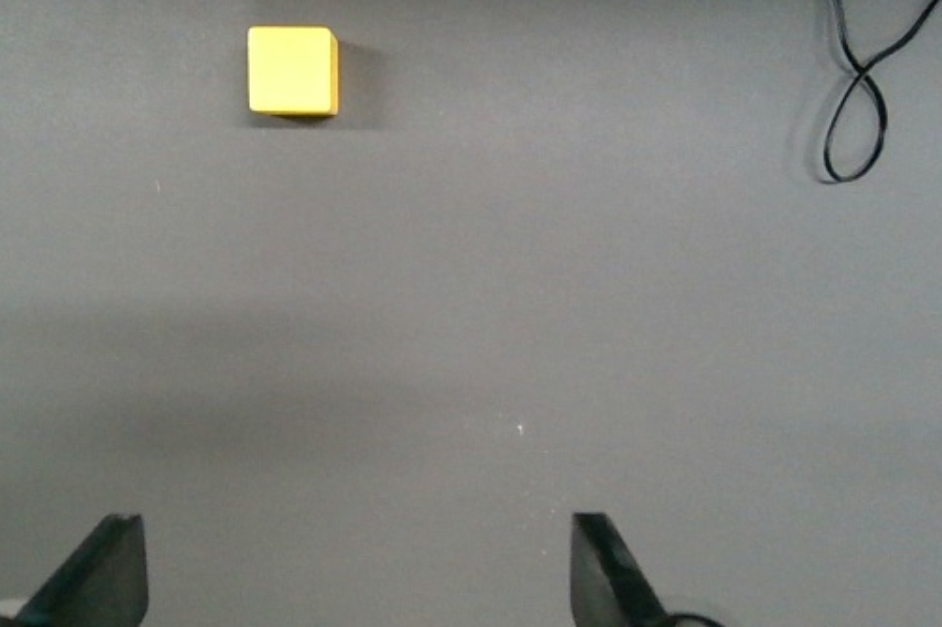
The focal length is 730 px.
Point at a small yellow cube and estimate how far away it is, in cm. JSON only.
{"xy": [293, 59], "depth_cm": 43.6}
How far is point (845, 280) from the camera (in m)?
0.506
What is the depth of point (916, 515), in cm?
53.7
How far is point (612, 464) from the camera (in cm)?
53.5
